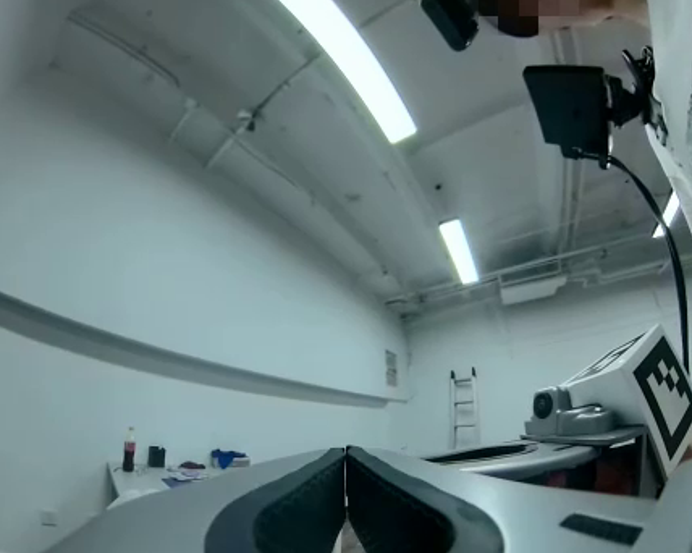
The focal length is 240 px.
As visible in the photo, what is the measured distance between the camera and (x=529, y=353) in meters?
3.116

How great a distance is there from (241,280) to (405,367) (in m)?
3.226

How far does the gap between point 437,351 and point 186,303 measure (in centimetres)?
381.4

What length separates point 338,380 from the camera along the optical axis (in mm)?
2499

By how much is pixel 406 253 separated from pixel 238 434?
9.656 feet

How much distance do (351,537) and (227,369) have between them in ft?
5.971

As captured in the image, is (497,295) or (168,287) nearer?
(168,287)

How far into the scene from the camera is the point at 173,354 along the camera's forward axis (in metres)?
1.419

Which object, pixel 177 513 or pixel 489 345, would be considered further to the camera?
pixel 489 345

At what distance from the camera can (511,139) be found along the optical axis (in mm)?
2081

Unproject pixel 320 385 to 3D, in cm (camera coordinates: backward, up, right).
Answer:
(-226.2, -108.3, -24.9)

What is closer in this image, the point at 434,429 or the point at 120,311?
the point at 120,311

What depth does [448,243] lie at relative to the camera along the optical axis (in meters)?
2.453

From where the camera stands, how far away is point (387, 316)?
158.69 inches

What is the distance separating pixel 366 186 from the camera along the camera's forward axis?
2590mm

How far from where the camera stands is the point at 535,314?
3.328m

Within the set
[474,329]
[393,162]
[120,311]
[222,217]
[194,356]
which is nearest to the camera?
[120,311]

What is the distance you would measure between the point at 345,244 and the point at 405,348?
7.597 ft

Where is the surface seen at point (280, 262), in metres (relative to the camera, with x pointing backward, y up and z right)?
(-2.409, 0.147, -0.646)

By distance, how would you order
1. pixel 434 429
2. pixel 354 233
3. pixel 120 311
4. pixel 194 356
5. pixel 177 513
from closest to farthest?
pixel 177 513
pixel 120 311
pixel 194 356
pixel 354 233
pixel 434 429

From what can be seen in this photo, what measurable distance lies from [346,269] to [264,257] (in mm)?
1386

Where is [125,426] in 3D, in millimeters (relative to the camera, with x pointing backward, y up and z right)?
(-978, -836, -1348)

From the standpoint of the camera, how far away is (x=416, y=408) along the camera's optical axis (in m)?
3.644
